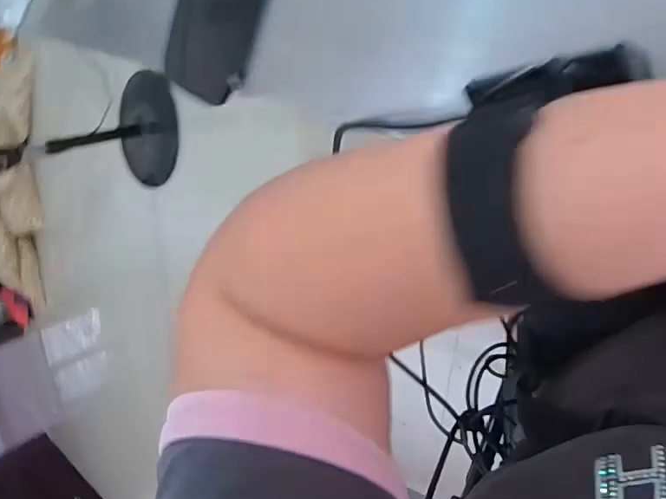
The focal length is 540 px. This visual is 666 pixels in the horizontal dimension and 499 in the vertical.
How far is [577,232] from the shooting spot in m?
0.115

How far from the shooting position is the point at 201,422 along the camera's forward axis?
6.70 inches

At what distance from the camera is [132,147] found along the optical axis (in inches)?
63.57

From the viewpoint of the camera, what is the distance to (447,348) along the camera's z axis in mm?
1085

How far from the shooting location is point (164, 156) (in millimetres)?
1536

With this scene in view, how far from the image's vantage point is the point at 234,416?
6.38 inches
